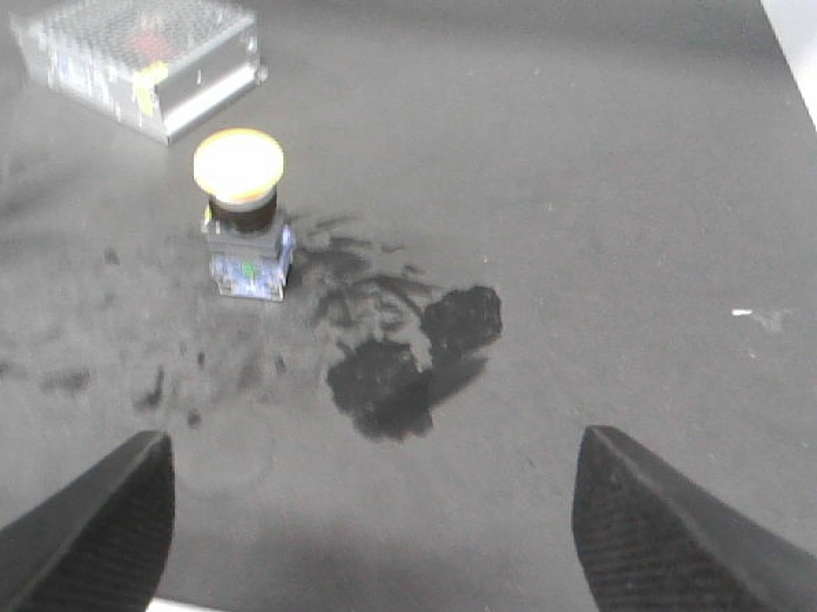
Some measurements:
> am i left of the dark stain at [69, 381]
no
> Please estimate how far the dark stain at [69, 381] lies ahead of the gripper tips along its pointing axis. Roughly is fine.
0.17 metres
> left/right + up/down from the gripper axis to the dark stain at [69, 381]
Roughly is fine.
left by 0.14 metres and down by 0.07 metres
